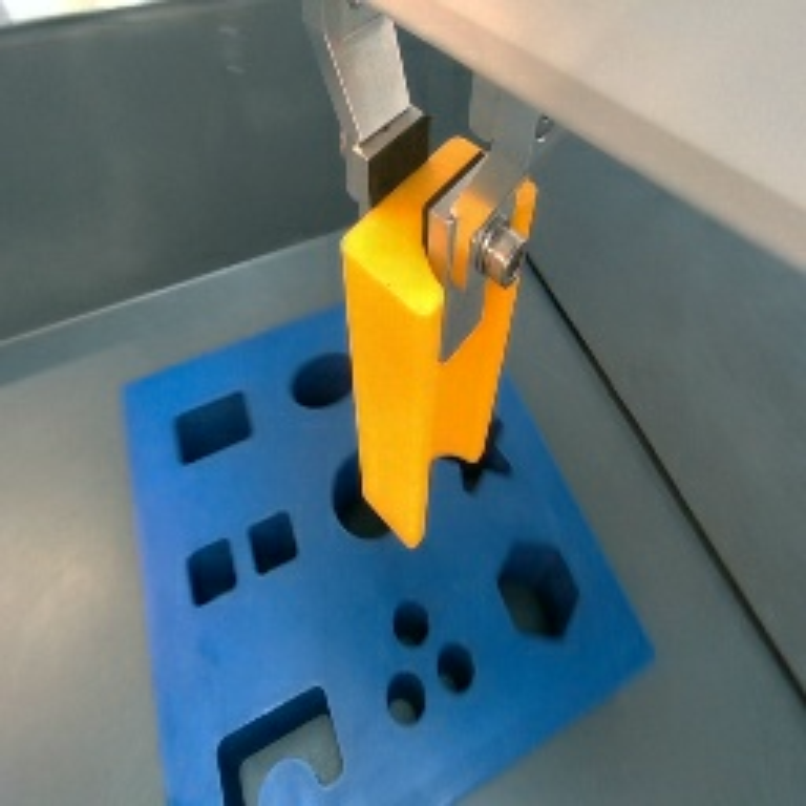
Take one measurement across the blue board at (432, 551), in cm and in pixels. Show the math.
True span: about 23.4 cm
Endpoints: (146, 582), (591, 534)
Span in the image = sqrt((591 - 146)^2 + (582 - 534)^2) = 448 px
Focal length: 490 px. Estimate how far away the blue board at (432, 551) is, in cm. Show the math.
Depth = focal length * true span / span in the image = 490 * 23.4 / 448 = 25.6 cm
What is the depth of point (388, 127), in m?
0.129
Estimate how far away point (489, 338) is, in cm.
16.1
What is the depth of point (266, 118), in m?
0.378
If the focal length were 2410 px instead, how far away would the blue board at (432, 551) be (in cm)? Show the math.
Depth = focal length * true span / span in the image = 2410 * 23.4 / 448 = 125.9 cm
